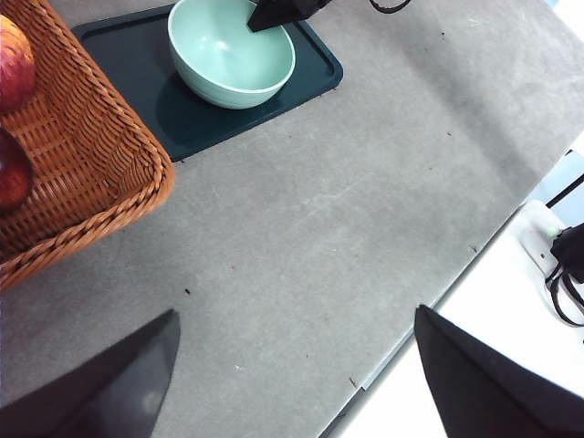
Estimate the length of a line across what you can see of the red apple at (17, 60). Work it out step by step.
True size ≈ 5.7 cm
Endpoints: (17, 27), (17, 108)
Size in the image = 108 - 27 = 81 px
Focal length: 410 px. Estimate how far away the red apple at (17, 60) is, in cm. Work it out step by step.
Distance = focal length · true size / size in the image = 410 · 5.7 / 81 = 28.9 cm
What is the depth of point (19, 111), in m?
0.336
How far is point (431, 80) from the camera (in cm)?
57.5
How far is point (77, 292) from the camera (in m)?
0.307
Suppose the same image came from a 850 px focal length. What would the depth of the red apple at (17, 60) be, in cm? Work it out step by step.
Distance = focal length · true size / size in the image = 850 · 5.7 / 81 = 59.8 cm
